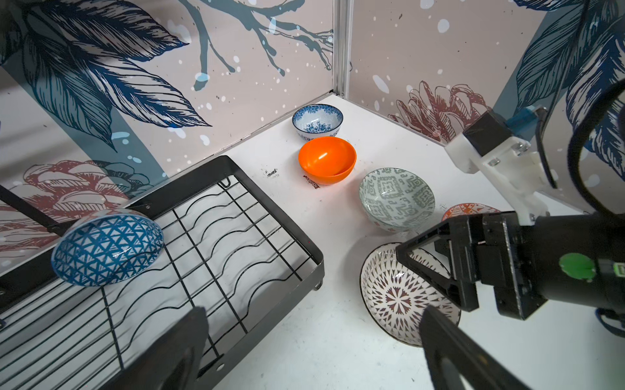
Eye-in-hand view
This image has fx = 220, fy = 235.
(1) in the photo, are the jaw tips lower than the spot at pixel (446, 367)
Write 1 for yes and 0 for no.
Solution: 0.
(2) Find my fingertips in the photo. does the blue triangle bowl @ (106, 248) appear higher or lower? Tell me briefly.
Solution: In the photo, the blue triangle bowl @ (106, 248) appears higher than the fingertips.
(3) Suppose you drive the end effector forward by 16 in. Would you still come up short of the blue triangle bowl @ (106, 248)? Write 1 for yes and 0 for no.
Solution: 0
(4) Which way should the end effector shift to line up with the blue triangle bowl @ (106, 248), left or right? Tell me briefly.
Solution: The answer is left.
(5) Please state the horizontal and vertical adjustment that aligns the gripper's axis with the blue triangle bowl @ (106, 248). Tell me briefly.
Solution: Go 11.1 in left and 4.6 in down.
